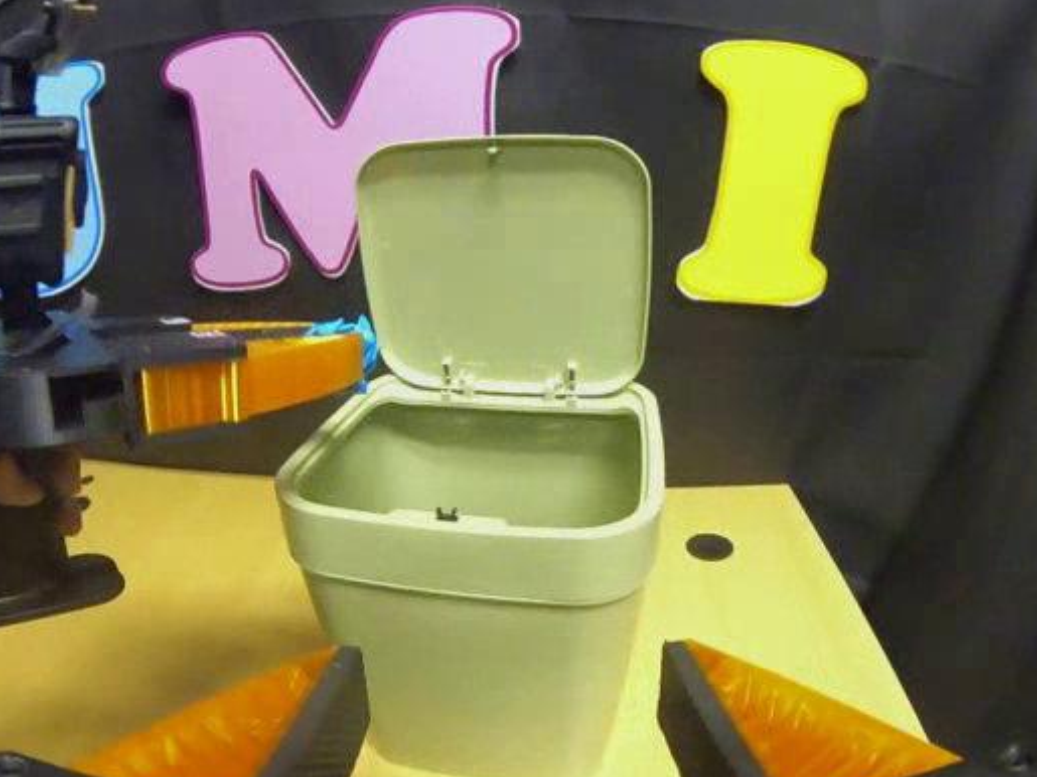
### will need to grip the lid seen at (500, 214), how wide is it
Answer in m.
0.188 m

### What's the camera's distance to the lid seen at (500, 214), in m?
0.397 m

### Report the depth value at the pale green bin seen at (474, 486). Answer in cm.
51.8 cm

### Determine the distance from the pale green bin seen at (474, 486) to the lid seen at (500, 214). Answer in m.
0.246 m

